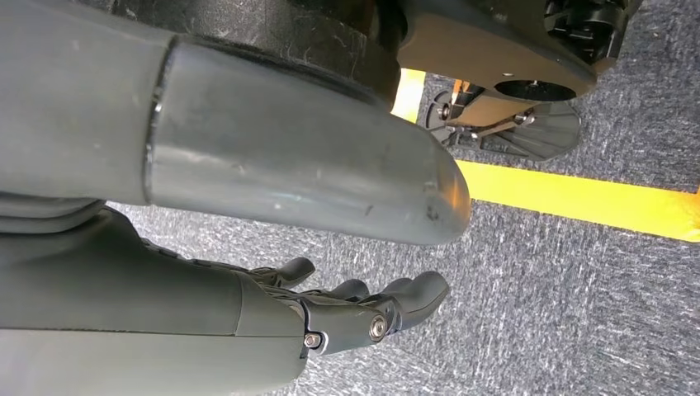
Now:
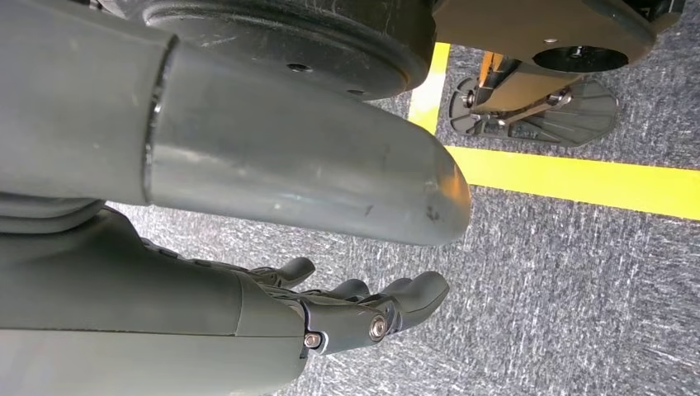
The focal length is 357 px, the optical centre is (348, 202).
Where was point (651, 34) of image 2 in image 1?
[593, 75]
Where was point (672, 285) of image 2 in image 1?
[624, 293]
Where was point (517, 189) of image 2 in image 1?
[487, 199]
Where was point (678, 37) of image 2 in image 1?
[635, 63]
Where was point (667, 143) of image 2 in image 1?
[623, 160]
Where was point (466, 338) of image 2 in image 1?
[437, 341]
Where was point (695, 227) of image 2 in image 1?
[646, 239]
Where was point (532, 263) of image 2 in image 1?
[500, 270]
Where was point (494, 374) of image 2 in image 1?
[462, 376]
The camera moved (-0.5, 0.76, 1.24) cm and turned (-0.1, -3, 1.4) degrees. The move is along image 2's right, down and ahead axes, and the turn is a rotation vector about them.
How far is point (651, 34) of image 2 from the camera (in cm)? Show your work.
In image 1: (593, 75)
Lens distortion: small
With the camera's turn undone = (593, 75) rotated by (0.1, 3, -1.4) degrees = (618, 63)
Disparity in x = 618 - 651 = -33 px
Pixels from centre = 618 - 348 = 270 px
Depth = (focal length * move right - pixels from centre * move ahead) / disparity = (357 * (-0.5) - 270 * 1.24) / (-33) = (-178.5 - 334.8) / (-33) = -513.3 / (-33) = 15.6 cm
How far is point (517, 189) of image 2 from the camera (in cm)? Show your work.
In image 1: (487, 199)
Lens distortion: small
With the camera's turn undone = (487, 199) rotated by (0.1, 3, -1.4) degrees = (509, 195)
Disparity in x = 509 - 517 = -8 px, too small to triangulate
Estimated depth: about 50.2 cm
